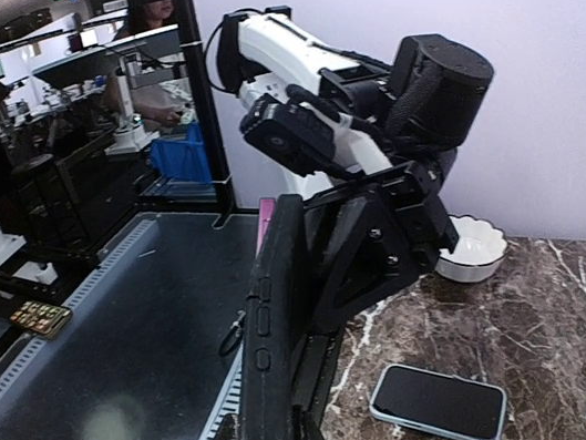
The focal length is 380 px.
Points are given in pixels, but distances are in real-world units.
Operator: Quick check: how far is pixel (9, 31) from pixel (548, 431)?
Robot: Around 5381 mm.
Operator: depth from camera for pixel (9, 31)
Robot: Around 3299 mm.
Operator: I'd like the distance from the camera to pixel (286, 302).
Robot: Around 112 mm.
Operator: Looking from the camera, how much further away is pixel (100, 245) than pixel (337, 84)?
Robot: Around 436 mm.
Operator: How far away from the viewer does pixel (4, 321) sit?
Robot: Around 569 mm.
